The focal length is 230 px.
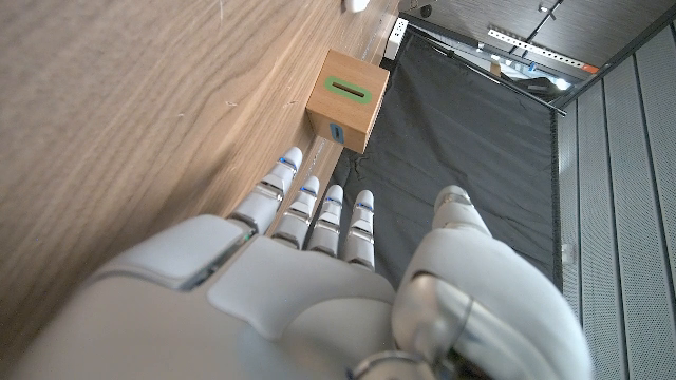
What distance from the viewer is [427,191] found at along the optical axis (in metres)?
0.80

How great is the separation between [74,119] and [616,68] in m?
2.82

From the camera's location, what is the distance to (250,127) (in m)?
0.21

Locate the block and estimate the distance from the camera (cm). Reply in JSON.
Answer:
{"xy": [351, 100], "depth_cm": 31.8}

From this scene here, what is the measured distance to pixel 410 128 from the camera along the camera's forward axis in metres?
0.88

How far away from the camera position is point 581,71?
181.8 centimetres

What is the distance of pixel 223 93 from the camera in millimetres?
160

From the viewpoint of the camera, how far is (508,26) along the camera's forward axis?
1762 mm

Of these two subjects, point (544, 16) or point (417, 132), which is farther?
point (544, 16)

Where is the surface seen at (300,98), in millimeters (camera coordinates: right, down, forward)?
(-52, -115, 292)

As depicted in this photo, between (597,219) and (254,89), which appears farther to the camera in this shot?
(597,219)

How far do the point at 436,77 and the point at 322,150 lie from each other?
748 mm

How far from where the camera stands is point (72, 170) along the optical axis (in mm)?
93

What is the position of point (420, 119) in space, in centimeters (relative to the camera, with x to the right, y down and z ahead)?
(30.2, -27.9, 89.9)

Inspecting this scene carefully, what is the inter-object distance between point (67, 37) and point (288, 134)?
0.22 metres

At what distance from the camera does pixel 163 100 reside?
120mm

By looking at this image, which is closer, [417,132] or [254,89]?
[254,89]

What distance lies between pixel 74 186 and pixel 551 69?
2.70 m
